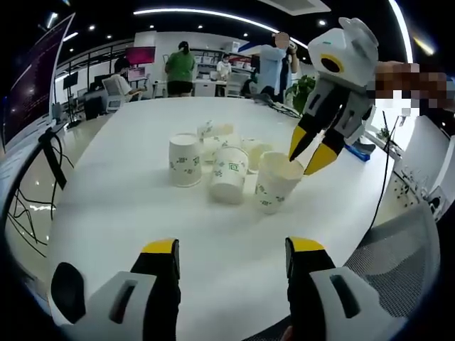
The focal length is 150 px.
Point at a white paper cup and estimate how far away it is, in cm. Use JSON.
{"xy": [185, 172], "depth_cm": 26.3}
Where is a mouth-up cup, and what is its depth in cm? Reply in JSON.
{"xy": [209, 129], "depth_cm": 39.7}
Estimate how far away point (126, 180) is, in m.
0.262
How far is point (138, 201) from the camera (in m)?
0.229
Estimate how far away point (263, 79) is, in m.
1.315
